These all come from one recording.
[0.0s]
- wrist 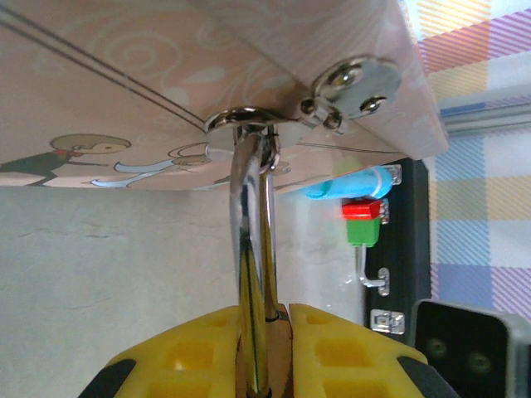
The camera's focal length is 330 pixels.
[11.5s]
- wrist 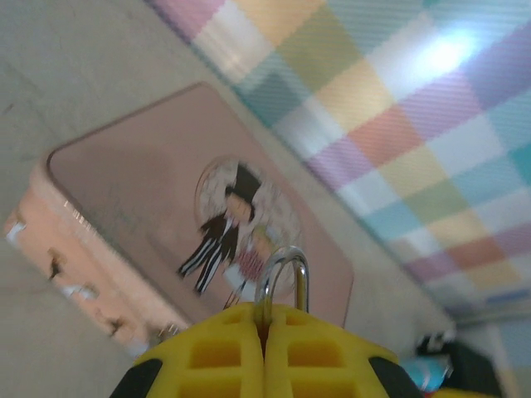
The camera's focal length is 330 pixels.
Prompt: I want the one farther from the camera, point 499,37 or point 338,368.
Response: Point 499,37

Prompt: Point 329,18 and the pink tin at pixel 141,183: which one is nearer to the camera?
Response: The pink tin at pixel 141,183

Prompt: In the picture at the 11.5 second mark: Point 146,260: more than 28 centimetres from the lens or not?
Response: No

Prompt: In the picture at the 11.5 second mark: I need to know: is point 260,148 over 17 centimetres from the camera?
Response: Yes

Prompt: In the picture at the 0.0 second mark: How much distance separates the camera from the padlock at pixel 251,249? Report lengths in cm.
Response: Around 6.3 centimetres

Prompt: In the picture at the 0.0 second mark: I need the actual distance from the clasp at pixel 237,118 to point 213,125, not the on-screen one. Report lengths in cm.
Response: Around 0.9 centimetres

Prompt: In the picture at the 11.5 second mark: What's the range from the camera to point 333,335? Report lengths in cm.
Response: Around 7.1 centimetres

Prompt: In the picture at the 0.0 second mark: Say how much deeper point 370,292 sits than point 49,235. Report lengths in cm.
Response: Around 33.1 centimetres

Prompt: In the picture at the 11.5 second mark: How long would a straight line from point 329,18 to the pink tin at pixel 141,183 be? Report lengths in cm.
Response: Around 35.5 centimetres

